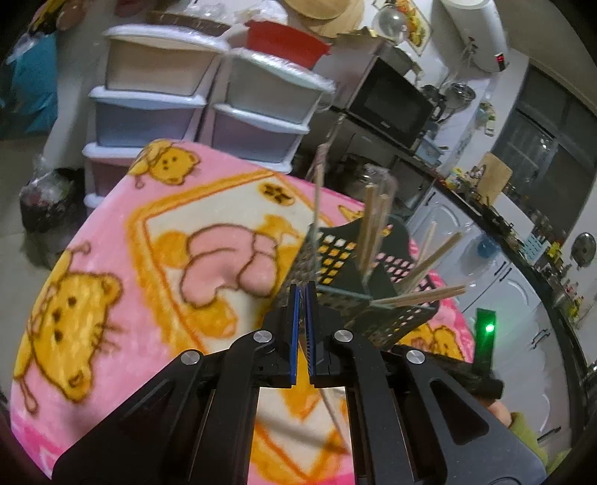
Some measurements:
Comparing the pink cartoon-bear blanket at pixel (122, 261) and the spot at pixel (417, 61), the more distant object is the spot at pixel (417, 61).
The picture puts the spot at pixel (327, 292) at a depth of 8 in.
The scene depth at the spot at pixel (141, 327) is 7 in.
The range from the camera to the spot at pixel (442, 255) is 10 in.
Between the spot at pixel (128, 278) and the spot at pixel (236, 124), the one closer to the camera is the spot at pixel (128, 278).
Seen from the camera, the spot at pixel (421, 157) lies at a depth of 51 in.
